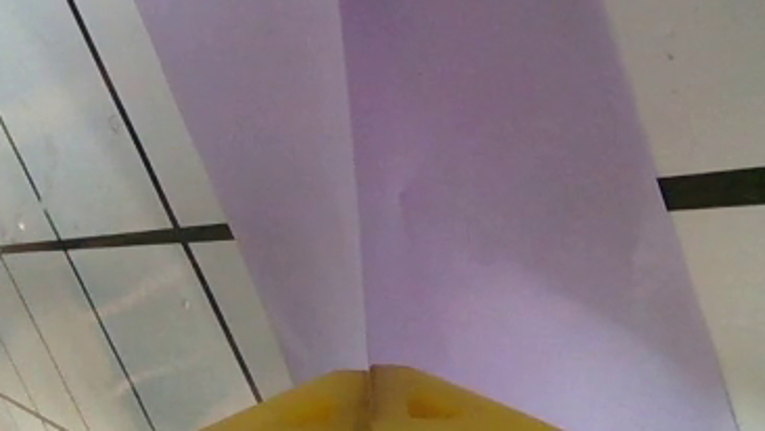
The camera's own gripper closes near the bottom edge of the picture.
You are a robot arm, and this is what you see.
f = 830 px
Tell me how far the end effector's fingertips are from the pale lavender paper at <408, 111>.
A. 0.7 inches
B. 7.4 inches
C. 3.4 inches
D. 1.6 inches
D
